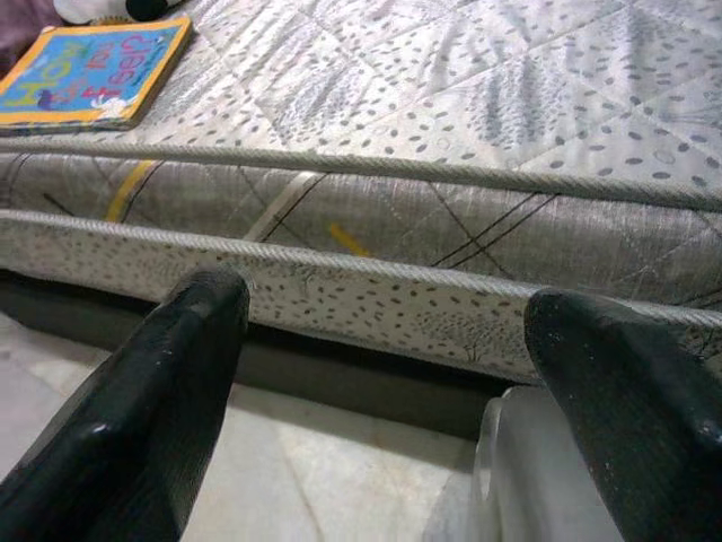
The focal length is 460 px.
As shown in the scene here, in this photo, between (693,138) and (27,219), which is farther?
(27,219)

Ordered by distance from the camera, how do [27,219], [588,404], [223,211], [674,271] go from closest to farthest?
1. [588,404]
2. [674,271]
3. [223,211]
4. [27,219]

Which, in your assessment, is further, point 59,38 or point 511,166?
point 59,38

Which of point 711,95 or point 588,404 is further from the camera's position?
point 711,95

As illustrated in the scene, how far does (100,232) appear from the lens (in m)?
0.415

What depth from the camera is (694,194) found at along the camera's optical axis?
0.248m

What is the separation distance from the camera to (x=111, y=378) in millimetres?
60

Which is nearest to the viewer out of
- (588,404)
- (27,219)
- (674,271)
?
(588,404)

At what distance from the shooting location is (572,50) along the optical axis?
0.342 m

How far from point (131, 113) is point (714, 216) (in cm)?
44.3

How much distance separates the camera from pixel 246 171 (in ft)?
1.113

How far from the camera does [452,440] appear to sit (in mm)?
584

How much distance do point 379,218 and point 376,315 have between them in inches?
4.25

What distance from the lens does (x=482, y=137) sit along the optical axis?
0.304 metres

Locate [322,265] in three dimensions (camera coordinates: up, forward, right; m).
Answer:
(0.006, 0.345, -0.030)

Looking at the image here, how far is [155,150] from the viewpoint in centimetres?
36.6

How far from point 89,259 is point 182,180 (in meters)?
0.199

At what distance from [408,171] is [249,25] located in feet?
1.002

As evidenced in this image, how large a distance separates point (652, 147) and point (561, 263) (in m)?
0.088

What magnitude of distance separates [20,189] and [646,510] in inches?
20.88

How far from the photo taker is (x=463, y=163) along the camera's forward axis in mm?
295

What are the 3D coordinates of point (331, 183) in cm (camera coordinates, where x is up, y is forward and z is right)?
(6.3, 31.5, -2.1)

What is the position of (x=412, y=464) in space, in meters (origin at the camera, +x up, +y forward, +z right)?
(-0.241, 0.578, 0.064)
